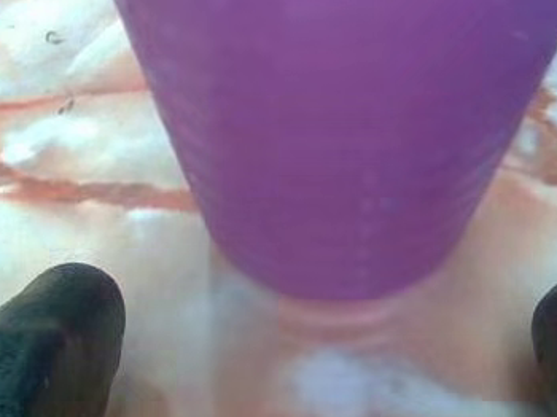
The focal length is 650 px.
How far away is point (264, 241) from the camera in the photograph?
0.350 ft

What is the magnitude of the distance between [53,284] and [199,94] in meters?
0.034

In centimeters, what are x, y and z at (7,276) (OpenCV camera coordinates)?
(-5.5, 1.4, 12.9)

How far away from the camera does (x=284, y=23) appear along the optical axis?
6.5cm

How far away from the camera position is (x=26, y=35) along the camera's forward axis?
0.192m

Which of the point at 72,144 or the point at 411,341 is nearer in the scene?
the point at 411,341

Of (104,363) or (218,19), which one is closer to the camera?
(218,19)

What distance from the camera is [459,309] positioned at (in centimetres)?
11.7

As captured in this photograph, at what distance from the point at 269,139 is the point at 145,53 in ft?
0.066

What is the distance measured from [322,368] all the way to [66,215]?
0.218 ft

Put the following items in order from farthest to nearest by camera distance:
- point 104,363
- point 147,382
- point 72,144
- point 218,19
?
1. point 72,144
2. point 147,382
3. point 104,363
4. point 218,19

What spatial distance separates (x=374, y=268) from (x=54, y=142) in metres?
0.089

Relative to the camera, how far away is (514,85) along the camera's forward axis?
0.267 ft

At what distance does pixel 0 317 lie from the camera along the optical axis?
8.0 cm

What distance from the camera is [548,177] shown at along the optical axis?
13.8 centimetres

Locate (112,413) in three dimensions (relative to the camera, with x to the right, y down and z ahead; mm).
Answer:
(-28, 34, 106)

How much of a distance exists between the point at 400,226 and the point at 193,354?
0.044m

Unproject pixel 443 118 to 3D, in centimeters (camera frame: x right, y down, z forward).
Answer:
(2.0, -1.1, 7.8)

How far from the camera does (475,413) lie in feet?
0.336

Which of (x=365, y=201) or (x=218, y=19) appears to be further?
(x=365, y=201)

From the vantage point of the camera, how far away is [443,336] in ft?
0.370

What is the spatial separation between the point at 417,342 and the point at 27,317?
66 millimetres

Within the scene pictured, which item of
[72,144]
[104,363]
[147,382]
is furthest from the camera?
[72,144]
